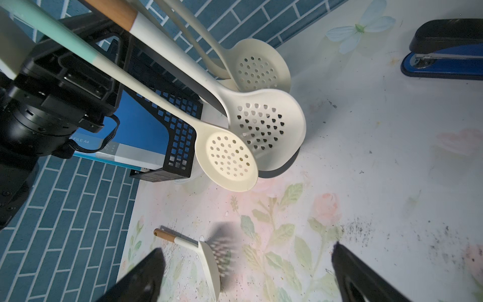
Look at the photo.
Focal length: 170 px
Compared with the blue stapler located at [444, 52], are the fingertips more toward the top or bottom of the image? bottom
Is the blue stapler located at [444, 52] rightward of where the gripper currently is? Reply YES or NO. YES
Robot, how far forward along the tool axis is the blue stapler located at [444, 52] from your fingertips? 7.6in
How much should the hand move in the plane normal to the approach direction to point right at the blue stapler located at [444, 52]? right: 10.2in, up: 4.1in
